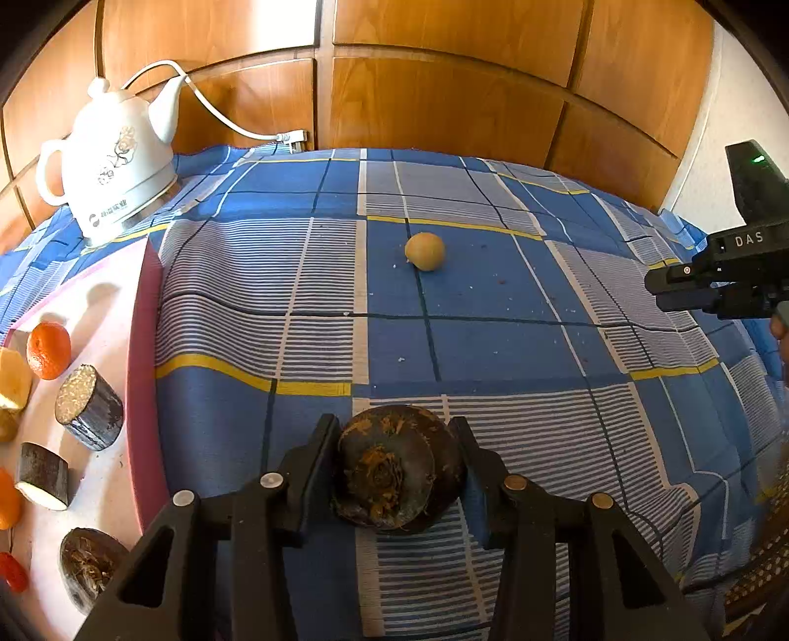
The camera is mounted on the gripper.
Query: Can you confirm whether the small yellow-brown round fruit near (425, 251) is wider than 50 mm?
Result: nope
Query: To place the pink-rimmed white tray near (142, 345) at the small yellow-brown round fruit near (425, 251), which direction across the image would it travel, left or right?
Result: right
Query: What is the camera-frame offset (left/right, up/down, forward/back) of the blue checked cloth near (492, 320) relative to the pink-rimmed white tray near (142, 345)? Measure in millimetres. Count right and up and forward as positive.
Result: +183, +15, +64
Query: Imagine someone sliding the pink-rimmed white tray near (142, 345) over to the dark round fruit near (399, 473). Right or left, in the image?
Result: right
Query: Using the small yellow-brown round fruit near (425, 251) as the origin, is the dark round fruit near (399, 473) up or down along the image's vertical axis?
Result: down
